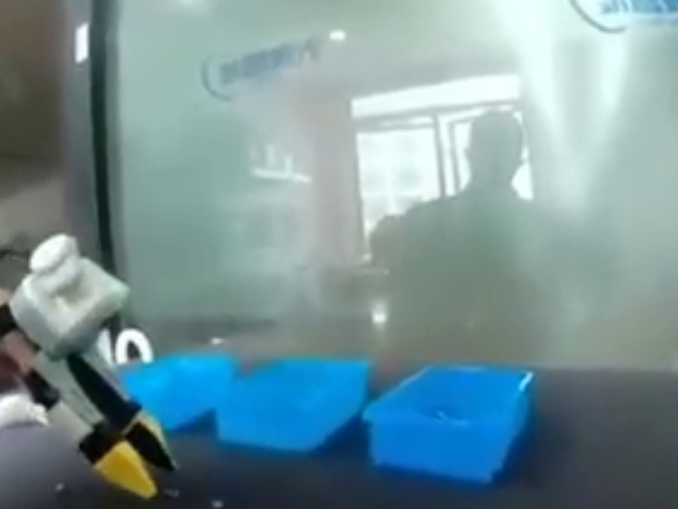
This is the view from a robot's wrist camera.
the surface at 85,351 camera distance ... 36.7 cm
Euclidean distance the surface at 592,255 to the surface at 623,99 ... 22.6 cm
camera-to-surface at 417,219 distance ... 75.4 cm
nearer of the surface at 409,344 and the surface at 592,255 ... The surface at 592,255
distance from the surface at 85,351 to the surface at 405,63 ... 60.8 cm
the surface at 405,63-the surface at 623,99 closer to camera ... The surface at 623,99
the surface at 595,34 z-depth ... 61.6 cm
